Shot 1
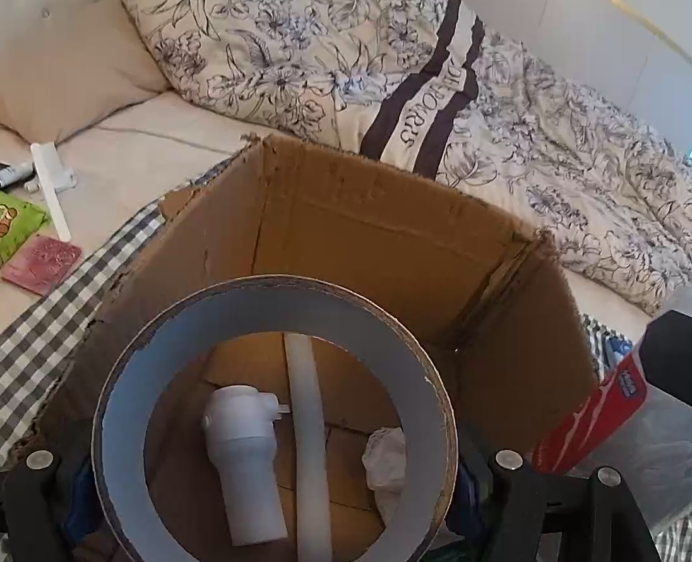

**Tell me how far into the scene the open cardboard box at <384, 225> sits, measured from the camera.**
26.4 centimeters

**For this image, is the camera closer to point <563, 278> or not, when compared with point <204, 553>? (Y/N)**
N

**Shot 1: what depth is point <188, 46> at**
53.5 centimeters

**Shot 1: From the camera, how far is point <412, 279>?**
28.8 centimeters

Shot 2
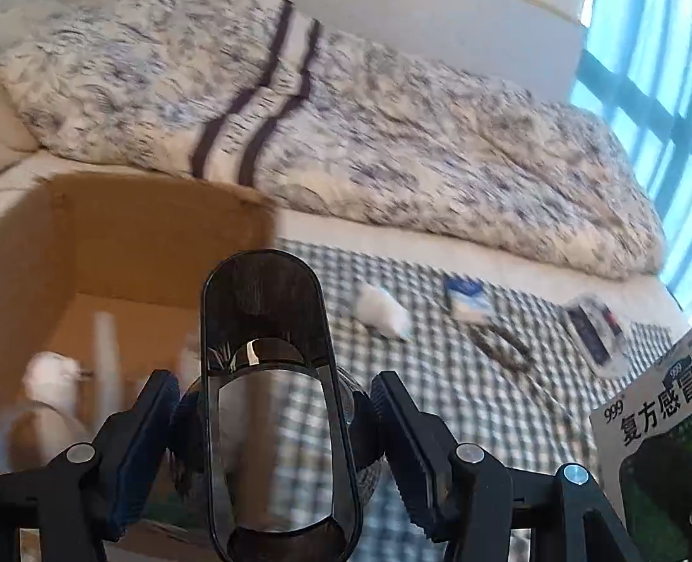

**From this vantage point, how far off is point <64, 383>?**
22.5 centimeters

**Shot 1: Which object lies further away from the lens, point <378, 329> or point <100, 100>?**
Point <100, 100>

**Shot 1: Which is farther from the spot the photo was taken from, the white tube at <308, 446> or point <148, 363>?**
The white tube at <308, 446>

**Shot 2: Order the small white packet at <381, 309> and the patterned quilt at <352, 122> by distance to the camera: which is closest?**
The small white packet

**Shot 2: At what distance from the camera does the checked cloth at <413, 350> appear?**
39.6 centimeters

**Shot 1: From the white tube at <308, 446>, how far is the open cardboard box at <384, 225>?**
15.3 centimeters

